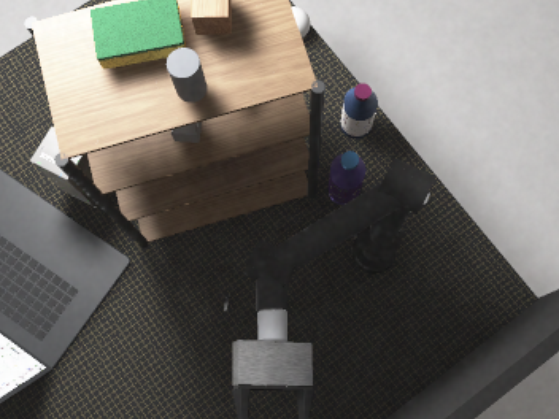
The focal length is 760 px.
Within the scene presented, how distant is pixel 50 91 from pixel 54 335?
59.1cm

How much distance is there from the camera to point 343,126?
4.806 ft

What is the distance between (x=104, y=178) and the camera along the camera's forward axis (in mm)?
1116

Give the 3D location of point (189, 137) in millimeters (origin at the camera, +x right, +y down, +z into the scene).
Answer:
(-130, -105, 1102)

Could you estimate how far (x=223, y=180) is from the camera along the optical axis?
1.291 m

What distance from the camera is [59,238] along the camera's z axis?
1.445 meters

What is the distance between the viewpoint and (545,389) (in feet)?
7.172

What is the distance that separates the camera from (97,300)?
141.5cm

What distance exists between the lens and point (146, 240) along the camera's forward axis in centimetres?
143.6

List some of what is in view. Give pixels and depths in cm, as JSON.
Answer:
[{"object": "bottle", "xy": [359, 111], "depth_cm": 136.8}, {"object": "sponge", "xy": [137, 30], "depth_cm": 94.8}]

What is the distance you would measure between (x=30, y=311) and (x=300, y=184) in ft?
1.816

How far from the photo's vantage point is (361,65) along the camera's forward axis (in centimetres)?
244.0

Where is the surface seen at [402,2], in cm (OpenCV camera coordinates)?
(40.7, -68.5, 249.1)

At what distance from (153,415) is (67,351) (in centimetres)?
19.6
